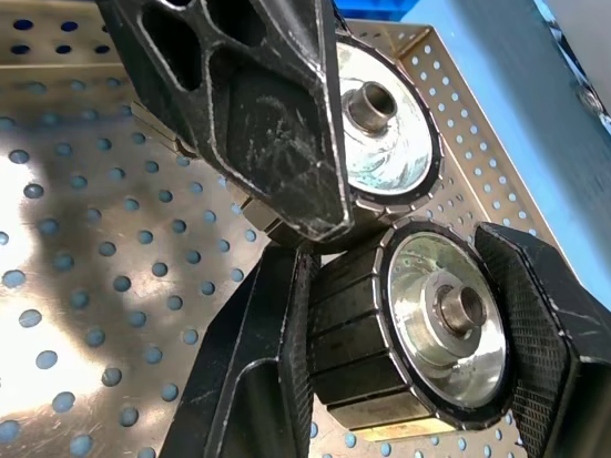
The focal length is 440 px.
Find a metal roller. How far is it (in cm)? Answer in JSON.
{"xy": [409, 344], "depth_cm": 7.2}
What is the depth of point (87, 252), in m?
0.163
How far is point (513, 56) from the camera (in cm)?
49.6
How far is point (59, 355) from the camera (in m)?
0.145
